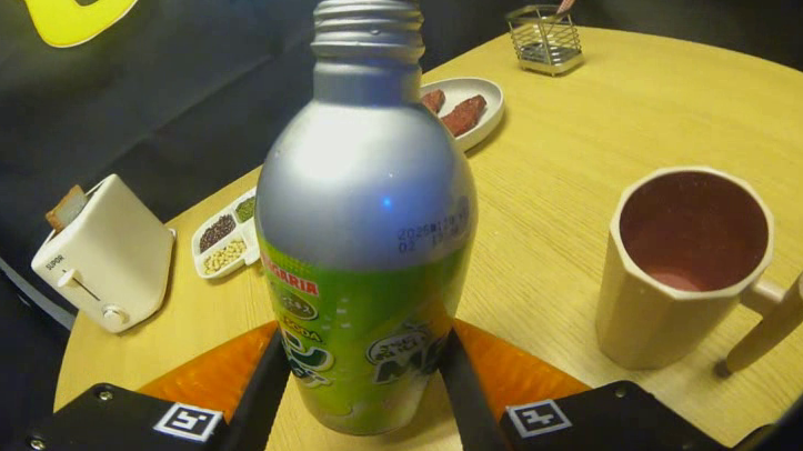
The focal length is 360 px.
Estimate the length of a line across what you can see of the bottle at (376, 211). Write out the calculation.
True span ≈ 5.5 cm
Edge pixels: (258, 206), (476, 217)
Span in the image = √((476 - 258)² + (217 - 206)²) = 218 px
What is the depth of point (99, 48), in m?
0.507
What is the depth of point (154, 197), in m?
0.656
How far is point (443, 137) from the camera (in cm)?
8.9
